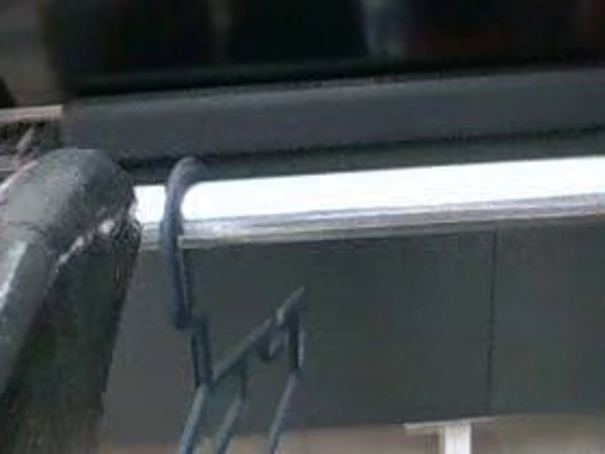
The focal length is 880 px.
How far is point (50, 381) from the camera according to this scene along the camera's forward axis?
2.64 inches

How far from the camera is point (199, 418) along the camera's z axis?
0.33 metres

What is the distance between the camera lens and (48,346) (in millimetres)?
66

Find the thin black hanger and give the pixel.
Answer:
(210, 435)

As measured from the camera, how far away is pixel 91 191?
8.0 cm

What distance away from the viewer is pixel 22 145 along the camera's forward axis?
118.0cm

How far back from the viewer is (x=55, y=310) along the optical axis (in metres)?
0.07
